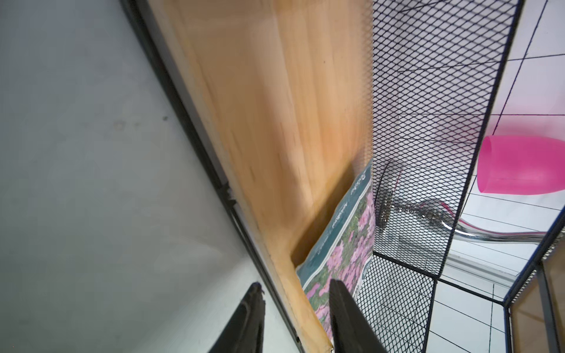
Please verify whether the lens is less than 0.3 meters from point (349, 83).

Yes.

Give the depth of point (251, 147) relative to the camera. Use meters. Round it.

0.08 meters.

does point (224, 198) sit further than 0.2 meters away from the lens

No.

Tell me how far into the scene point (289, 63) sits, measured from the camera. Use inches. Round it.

3 inches.

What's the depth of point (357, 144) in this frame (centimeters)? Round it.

17 centimeters.

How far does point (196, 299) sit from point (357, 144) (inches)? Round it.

6 inches.

